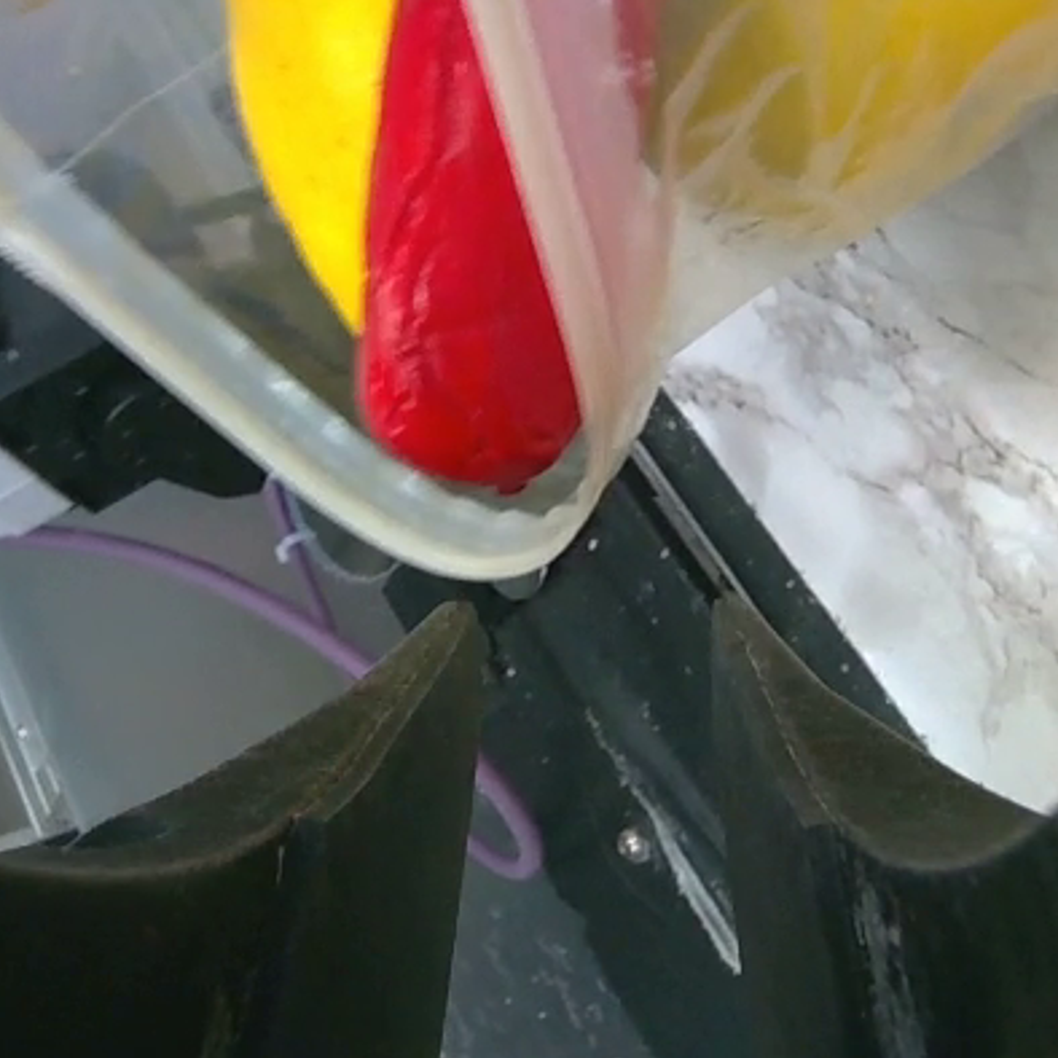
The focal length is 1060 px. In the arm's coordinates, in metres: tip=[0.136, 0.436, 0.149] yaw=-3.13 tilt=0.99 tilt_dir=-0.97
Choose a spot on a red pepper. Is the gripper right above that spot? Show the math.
Red pepper: at (471, 401)
Going straight down, the gripper lands at: (978, 521)
Gap right in the picture ~ 0.015 m, ignoring height (the point only appears left of the landing spot because of the viewpoint)
Gap up in the picture ~ 0.032 m
Picture right, in the arm's axes = (cos(yaw), sin(yaw)) = (cos(-3.13), sin(-3.13)) = (-1.000, -0.012)
Picture up, in the arm's axes = (-sin(yaw), cos(yaw)) = (0.012, -1.000)
Move = gap right * picture right + gap up * picture up = 0.015 * (-1.000, -0.012) + 0.032 * (0.012, -1.000) = (-0.015, -0.032) m
Goal = tip + move = (0.136, 0.436) + (-0.015, -0.032) = (0.121, 0.404) m
Length of the move = sqrt((-0.015)**2 + (-0.032)**2) = 0.035 m
Lined up (within 0.02 m)? 0.035 >= 0.02, so no
